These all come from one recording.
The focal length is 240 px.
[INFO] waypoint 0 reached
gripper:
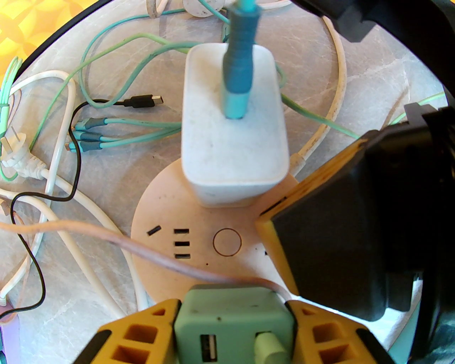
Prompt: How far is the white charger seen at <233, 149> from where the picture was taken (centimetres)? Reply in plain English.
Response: 6.5 cm, roughly.

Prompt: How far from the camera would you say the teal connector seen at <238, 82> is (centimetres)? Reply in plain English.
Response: It's about 5.5 cm away.

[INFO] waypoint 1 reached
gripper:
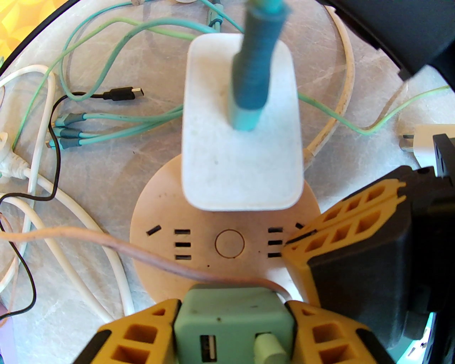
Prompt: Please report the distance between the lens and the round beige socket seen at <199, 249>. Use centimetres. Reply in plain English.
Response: The depth is 11.4 cm.

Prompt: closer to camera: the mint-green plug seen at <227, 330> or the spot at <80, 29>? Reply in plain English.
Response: The mint-green plug seen at <227, 330> is closer to the camera.

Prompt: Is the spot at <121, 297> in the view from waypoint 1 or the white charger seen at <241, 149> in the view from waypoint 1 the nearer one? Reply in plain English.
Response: The white charger seen at <241, 149> in the view from waypoint 1, I think.

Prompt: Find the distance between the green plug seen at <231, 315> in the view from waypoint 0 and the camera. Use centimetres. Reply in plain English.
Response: It's 6.8 cm away.

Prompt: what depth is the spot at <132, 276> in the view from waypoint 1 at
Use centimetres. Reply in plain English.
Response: Its depth is about 13.9 cm.

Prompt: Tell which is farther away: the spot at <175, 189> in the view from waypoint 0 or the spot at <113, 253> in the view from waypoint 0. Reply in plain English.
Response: The spot at <113, 253> in the view from waypoint 0 is deeper.

